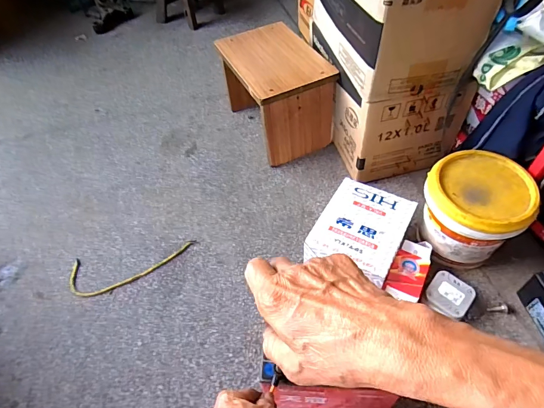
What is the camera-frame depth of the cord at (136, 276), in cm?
75.9
